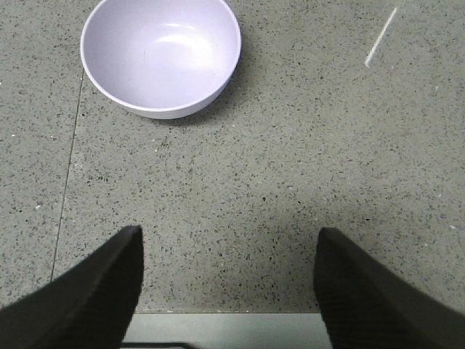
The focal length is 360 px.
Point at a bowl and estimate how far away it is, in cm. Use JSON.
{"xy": [162, 57], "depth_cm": 35.0}
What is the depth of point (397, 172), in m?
0.328
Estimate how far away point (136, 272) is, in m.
0.108
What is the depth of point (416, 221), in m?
0.314
